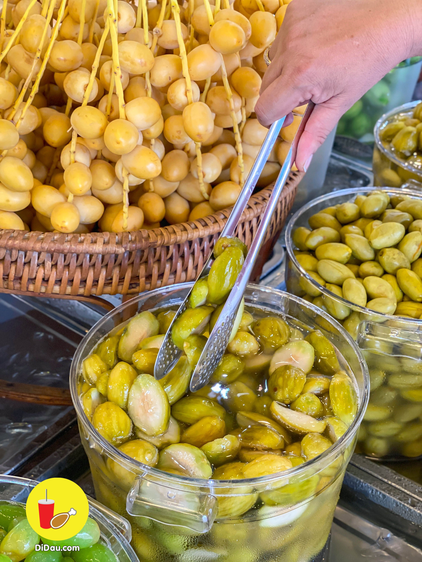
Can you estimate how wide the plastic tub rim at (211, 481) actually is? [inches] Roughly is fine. 8 in
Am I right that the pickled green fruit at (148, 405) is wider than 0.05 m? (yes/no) No
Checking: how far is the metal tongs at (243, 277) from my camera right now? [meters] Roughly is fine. 0.61 m
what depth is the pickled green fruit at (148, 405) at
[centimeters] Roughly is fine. 58 cm
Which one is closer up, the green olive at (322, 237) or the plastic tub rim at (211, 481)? The plastic tub rim
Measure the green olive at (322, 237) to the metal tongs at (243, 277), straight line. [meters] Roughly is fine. 0.22 m
